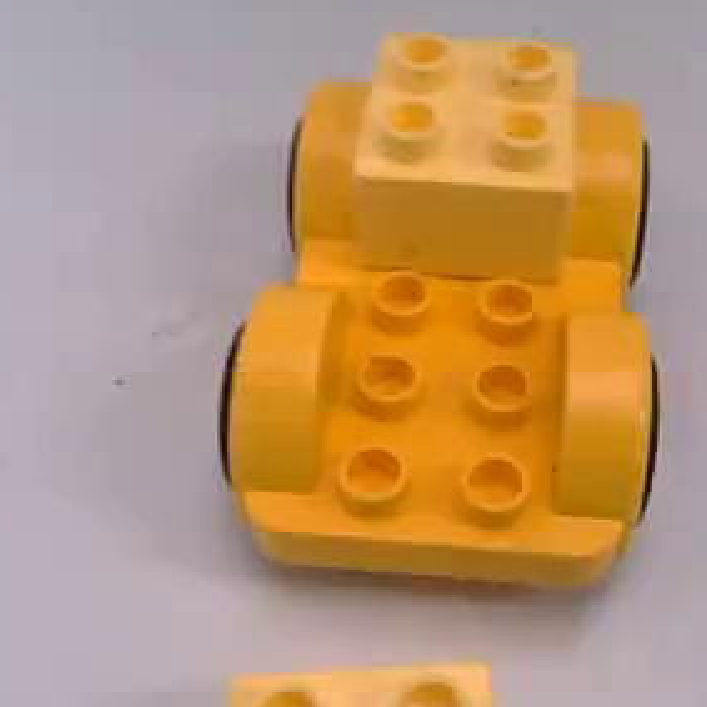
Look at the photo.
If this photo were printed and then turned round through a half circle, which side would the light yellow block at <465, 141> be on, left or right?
left
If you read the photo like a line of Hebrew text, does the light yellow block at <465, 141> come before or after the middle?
before
